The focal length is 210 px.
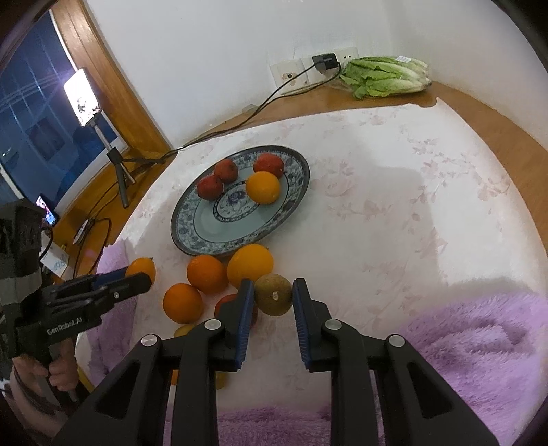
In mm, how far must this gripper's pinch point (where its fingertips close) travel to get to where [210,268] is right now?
63

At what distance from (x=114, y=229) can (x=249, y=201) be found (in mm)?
365

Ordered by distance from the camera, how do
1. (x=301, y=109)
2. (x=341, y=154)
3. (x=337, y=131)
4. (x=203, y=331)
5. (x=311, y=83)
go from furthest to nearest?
(x=311, y=83) → (x=301, y=109) → (x=337, y=131) → (x=341, y=154) → (x=203, y=331)

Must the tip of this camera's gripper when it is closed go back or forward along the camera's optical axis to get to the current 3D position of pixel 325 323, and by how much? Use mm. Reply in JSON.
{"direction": "back", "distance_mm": 51}

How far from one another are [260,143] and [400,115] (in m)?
0.24

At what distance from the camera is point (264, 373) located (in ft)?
0.41

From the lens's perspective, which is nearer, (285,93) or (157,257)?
(157,257)

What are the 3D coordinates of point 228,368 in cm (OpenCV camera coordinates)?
(-1.7, 5.1, 6.5)

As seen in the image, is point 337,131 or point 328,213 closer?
point 328,213

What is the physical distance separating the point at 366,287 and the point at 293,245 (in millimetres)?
74

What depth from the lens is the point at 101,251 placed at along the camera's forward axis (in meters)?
0.35

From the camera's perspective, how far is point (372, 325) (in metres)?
0.12

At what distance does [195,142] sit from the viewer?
45.3 cm

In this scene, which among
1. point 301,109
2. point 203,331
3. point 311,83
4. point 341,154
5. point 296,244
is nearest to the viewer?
point 203,331

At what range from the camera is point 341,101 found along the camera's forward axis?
1.176 ft

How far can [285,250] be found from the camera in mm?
185

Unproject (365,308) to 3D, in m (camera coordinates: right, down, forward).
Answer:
(0.064, 0.054, 0.131)

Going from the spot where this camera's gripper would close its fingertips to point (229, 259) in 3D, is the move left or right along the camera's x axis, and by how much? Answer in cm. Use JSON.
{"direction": "left", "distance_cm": 4.2}

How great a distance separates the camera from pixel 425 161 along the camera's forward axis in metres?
0.18

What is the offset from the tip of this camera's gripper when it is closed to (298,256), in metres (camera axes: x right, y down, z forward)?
(0.019, -0.015, 0.048)

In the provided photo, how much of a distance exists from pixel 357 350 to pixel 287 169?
0.21 meters

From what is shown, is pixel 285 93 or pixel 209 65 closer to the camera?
pixel 209 65

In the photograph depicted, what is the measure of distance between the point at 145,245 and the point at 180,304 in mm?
171

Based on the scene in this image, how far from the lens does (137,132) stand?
429mm

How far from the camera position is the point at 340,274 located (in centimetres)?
15.4

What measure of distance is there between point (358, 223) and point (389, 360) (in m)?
0.13

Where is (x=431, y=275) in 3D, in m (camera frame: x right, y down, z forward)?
(0.117, 0.033, 0.123)
